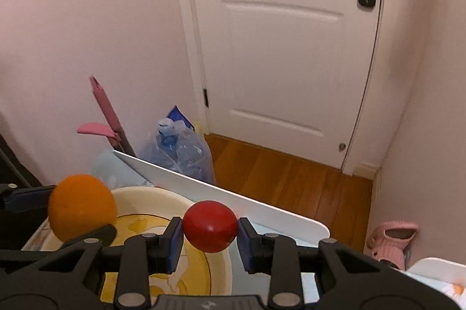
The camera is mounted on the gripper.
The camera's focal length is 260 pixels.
If the small red fruit at (209, 223) were pushed toward the right edge of the photo, would it get horizontally farther from the smaller orange at (81, 204)?

yes

Interpolating halfway from the small red fruit at (209, 223) toward the smaller orange at (81, 204), is the new point to the left or right of where you started?

left

